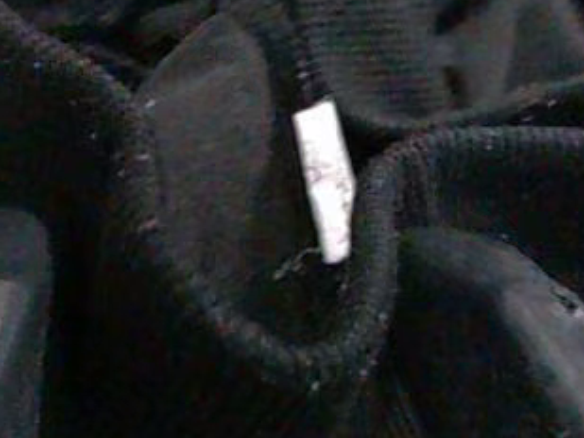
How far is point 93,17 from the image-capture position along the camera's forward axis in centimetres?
13.7

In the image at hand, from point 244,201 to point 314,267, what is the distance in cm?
1.4

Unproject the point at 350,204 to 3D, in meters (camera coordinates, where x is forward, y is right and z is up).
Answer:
(0.105, 0.008, 0.002)

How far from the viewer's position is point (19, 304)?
0.233ft

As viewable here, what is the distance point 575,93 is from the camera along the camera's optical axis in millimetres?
119

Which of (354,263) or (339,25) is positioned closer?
(354,263)

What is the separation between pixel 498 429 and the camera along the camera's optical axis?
74 mm

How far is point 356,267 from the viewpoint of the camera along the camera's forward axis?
0.292ft

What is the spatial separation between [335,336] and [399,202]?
27mm

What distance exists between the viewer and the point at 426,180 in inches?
4.09

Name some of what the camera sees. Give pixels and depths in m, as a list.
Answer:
- small white tag [322,180]: 0.117 m

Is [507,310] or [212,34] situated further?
[212,34]

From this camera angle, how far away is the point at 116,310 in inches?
3.15

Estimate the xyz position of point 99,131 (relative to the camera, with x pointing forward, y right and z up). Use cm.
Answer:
(8.3, -2.1, 1.0)

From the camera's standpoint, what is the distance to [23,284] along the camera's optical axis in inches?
2.95

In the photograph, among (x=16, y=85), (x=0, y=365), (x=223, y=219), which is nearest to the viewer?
(x=0, y=365)

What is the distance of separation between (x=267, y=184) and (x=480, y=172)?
3.1 cm

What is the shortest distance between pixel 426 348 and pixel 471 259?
12mm
